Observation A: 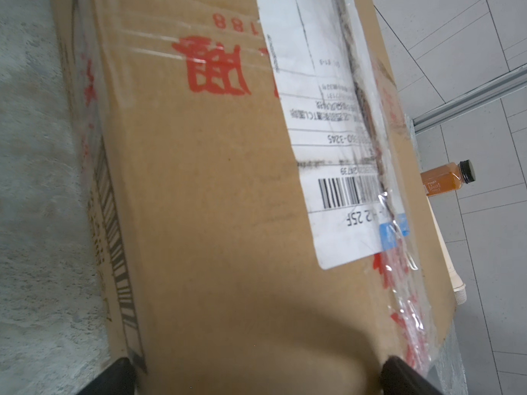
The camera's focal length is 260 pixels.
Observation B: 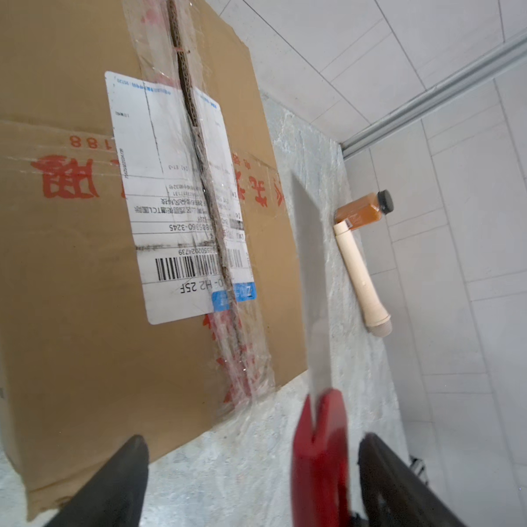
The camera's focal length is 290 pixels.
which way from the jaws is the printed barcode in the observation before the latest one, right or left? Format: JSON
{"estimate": "right"}

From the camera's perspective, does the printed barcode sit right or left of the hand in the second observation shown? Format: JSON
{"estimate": "left"}

